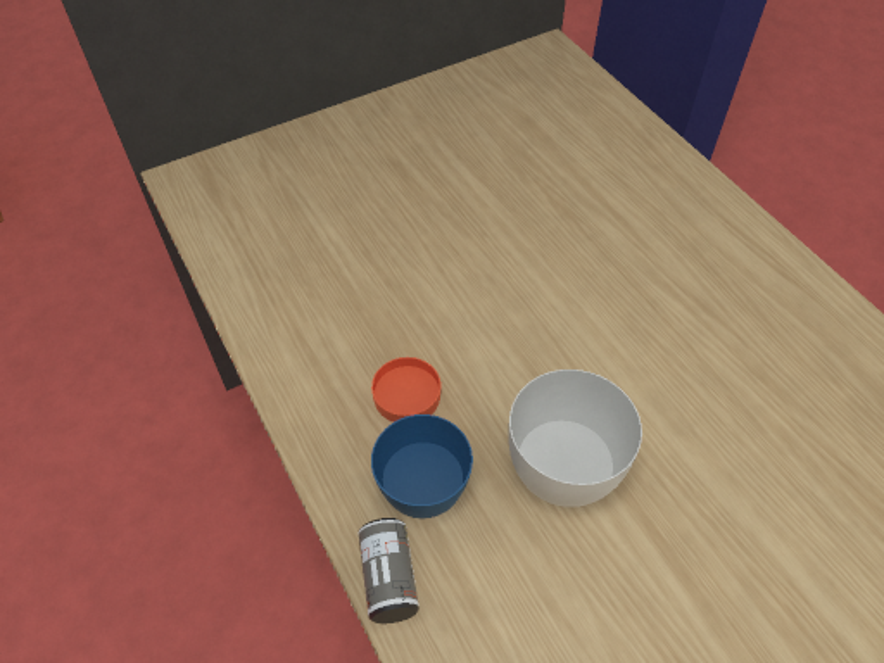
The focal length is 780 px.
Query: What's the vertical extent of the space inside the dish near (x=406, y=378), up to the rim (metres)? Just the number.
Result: 0.022
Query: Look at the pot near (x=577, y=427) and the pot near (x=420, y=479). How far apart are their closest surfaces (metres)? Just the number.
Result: 0.053
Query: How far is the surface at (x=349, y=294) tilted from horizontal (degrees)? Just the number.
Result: 0
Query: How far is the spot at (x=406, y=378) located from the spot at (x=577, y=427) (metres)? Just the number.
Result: 0.279
